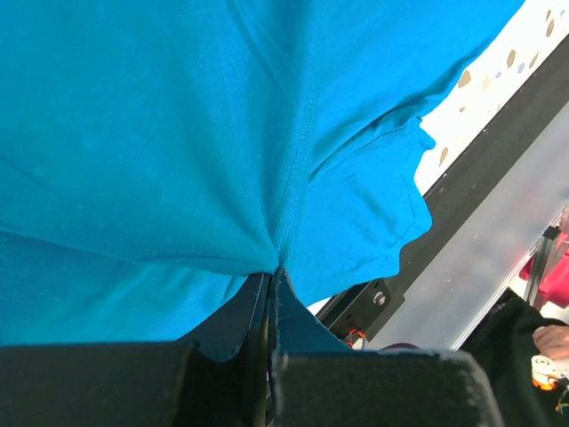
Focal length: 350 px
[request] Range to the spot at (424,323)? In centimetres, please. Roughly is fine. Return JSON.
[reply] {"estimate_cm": 51}
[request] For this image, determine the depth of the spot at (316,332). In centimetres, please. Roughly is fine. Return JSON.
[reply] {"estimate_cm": 8}
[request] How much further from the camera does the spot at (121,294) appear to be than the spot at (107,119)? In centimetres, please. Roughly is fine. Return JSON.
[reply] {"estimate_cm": 5}
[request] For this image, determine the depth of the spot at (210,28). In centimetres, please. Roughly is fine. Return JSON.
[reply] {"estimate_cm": 14}
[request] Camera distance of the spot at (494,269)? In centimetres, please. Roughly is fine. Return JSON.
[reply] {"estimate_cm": 64}
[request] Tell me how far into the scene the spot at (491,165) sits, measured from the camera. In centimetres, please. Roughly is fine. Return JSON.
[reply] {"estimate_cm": 40}
